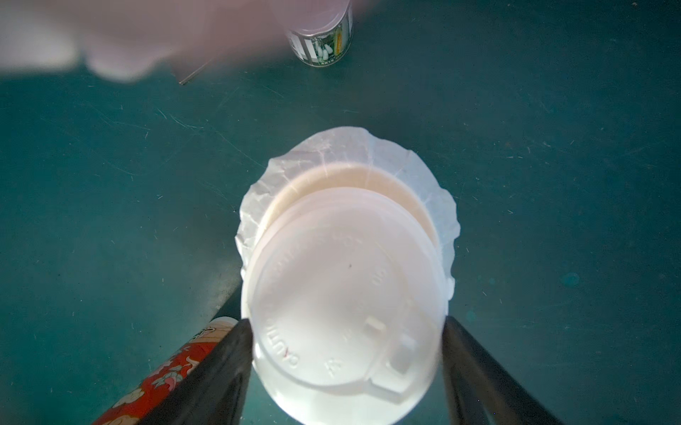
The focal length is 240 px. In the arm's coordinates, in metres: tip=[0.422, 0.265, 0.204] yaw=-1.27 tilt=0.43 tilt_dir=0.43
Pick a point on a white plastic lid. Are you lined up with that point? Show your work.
White plastic lid: pixel (346, 288)
Spot straight below the gripper: (341, 339)
Gap right in the image ≈ 0.001 m
Gap up in the image ≈ 0.022 m
Image right, in the arm's axes = (cos(yaw), sin(yaw)) = (cos(-1.27), sin(-1.27)) = (0.296, -0.955)
Image up, in the arm's axes = (-sin(yaw), cos(yaw)) = (0.955, 0.296)
Move = gap right · image right + gap up · image up = 0.001 · (0.296, -0.955) + 0.022 · (0.955, 0.296) = (0.021, 0.006) m
Goal = tip + move = (0.422, 0.265) + (0.021, 0.006) = (0.443, 0.271) m
Length of the move = √(0.021² + 0.006²) = 0.022 m
Lined up (within 0.02 m)? 0.022 ≥ 0.02, so no
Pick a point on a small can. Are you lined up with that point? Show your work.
Small can: pixel (320, 37)
Spot straight below the gripper: (341, 339)
Gap right in the image ≈ -0.030 m
Gap up in the image ≈ 0.191 m
Image right, in the arm's axes = (cos(yaw), sin(yaw)) = (cos(-1.27), sin(-1.27)) = (0.296, -0.955)
Image up, in the arm's axes = (-sin(yaw), cos(yaw)) = (0.955, 0.296)
Move = gap right · image right + gap up · image up = -0.030 · (0.296, -0.955) + 0.191 · (0.955, 0.296) = (0.174, 0.085) m
Goal = tip + move = (0.422, 0.265) + (0.174, 0.085) = (0.596, 0.350) m
Length of the move = √(0.174² + 0.085²) = 0.194 m
Lined up (within 0.02 m)? 0.194 ≥ 0.02, so no
